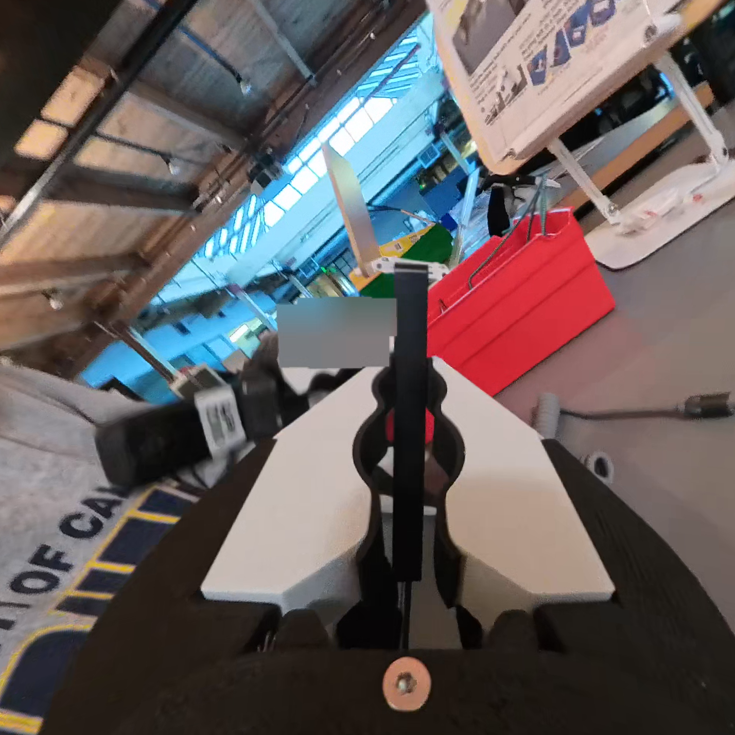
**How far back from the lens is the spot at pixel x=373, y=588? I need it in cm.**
Approximately 18.7 cm.

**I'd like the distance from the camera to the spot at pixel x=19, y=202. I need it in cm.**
Roughly 395.9 cm.

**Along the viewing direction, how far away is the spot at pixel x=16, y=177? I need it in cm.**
That's 382.4 cm.

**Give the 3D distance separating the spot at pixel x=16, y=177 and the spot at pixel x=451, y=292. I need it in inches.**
It's about 179.7 in.

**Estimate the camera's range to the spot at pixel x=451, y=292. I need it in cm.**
57.2 cm.

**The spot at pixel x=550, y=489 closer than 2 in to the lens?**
No

